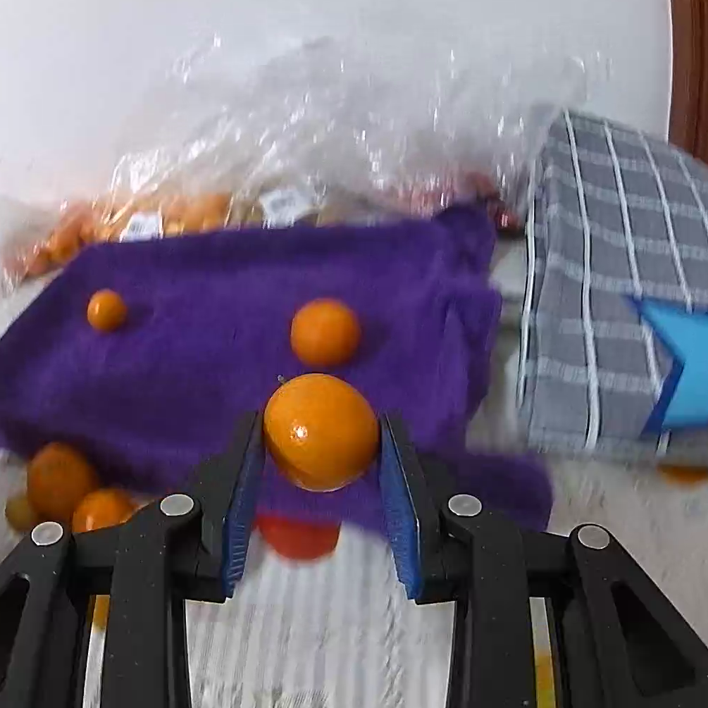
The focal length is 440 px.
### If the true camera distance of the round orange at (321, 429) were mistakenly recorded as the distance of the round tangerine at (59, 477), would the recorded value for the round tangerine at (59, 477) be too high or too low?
Too low

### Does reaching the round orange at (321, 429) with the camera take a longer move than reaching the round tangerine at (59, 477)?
No

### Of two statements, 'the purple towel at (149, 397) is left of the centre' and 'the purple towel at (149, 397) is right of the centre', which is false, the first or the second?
The second

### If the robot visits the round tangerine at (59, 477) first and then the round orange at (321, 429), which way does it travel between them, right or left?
Right

